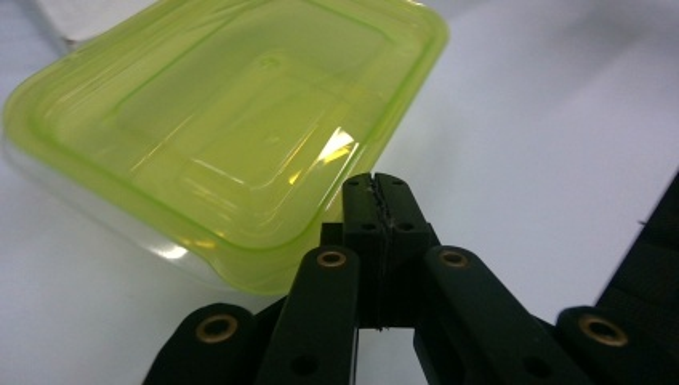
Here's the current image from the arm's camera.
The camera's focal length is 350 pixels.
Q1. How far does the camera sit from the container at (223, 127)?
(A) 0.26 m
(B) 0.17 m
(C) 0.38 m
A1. B

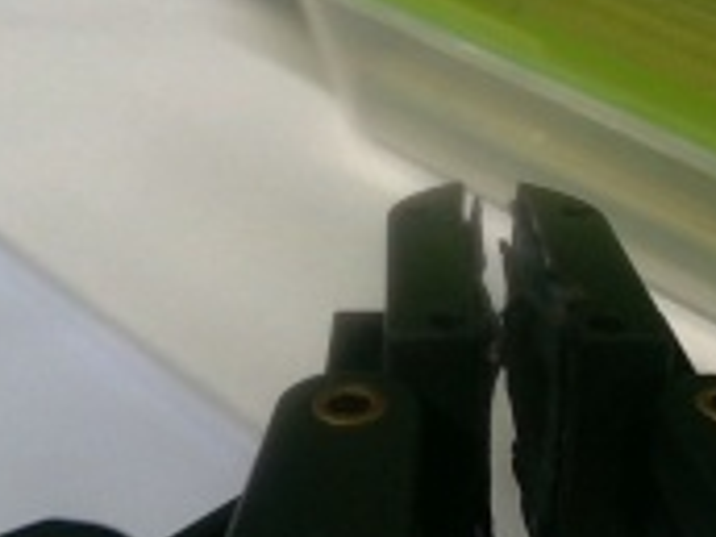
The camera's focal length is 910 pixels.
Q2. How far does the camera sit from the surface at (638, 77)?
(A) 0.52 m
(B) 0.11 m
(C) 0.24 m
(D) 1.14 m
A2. B

